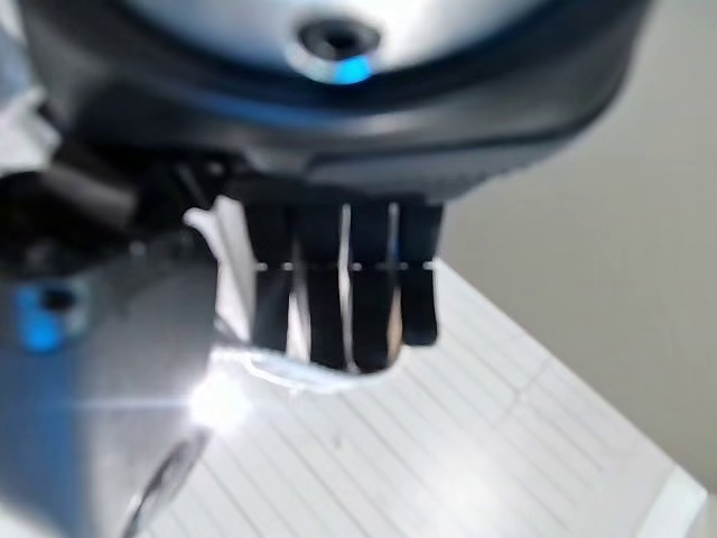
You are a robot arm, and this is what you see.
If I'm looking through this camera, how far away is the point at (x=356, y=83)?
5.0 cm
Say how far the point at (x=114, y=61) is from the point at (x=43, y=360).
4.5 cm
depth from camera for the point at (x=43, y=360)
5.1 cm
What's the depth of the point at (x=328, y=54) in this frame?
4.8 cm
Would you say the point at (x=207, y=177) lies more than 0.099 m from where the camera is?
nope
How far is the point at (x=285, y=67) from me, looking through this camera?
4.9 cm
